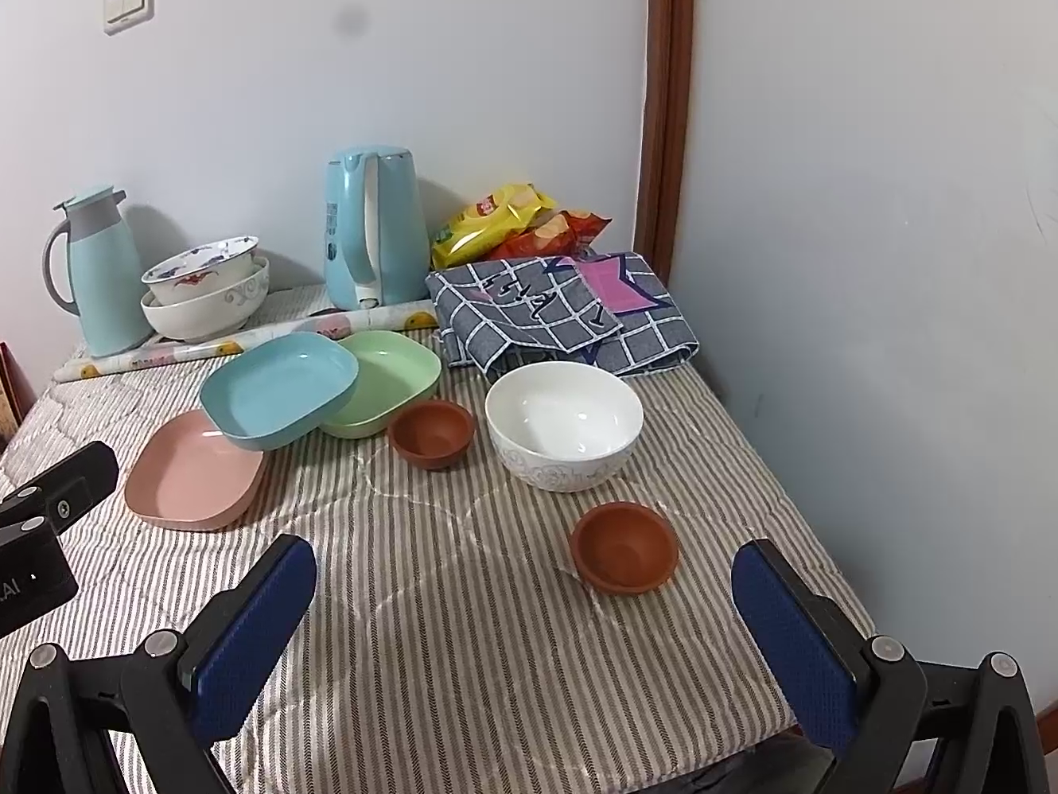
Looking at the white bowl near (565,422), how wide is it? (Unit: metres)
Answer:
About 0.120 metres, judging by the image.
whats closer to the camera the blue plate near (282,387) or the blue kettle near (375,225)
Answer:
Closer: the blue plate
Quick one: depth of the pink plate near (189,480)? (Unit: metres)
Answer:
Depth: 0.370 metres.
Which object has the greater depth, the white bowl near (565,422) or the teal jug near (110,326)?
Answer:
That's the teal jug.
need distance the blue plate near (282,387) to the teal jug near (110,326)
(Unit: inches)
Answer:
The distance is about 15.3 inches.
